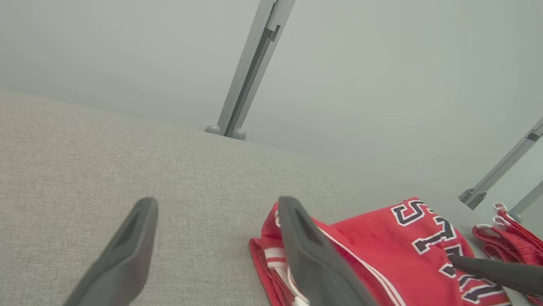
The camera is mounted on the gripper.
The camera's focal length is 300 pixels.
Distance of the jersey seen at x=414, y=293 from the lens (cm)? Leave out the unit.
25.5

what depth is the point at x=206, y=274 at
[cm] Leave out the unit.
21.8

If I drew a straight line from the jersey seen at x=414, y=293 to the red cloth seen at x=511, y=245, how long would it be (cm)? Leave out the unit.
27.5

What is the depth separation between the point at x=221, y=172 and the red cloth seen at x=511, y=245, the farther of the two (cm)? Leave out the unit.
8.6

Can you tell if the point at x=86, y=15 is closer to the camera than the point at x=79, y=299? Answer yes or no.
no

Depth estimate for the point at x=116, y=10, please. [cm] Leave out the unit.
57.0

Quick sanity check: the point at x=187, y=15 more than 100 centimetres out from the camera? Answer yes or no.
no

